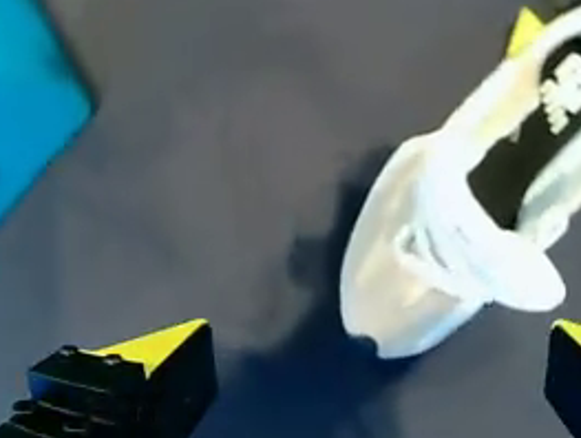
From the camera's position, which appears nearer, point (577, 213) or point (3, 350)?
point (577, 213)

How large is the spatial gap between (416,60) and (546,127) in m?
0.112

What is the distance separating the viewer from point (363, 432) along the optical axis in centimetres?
33.8

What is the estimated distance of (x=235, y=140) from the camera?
0.348 m

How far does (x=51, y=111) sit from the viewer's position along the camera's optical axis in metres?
0.320

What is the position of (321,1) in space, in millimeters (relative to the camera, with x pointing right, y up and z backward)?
(20, 170, -340)

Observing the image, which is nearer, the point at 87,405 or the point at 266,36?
the point at 87,405

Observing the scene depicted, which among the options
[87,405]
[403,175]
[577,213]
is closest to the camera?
[87,405]

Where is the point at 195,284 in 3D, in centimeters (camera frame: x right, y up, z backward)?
(-7.3, -5.1, -35.3)

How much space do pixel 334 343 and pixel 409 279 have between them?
109mm

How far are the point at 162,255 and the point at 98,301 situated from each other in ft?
0.243

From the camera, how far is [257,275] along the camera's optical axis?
1.137ft

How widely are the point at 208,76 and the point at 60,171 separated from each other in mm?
154

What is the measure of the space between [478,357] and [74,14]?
1.472 ft

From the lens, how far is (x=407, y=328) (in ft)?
0.869

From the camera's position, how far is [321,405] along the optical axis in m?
0.342

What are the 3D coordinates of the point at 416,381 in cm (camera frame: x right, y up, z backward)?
(9.0, -12.6, -33.3)

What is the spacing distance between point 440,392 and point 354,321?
114mm

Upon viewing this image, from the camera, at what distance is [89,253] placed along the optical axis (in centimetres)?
36.4

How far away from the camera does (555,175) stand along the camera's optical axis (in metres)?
0.266

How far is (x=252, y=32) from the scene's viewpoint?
34.7 cm

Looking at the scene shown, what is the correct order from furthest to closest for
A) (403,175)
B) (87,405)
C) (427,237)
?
(403,175)
(427,237)
(87,405)

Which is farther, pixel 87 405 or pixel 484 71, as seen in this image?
pixel 484 71
